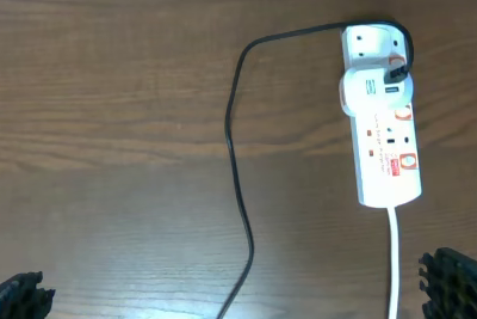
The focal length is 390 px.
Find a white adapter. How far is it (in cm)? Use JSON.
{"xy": [375, 83], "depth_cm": 39.5}
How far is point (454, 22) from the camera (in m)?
0.454
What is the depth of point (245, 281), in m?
0.450
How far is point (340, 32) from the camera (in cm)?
46.0
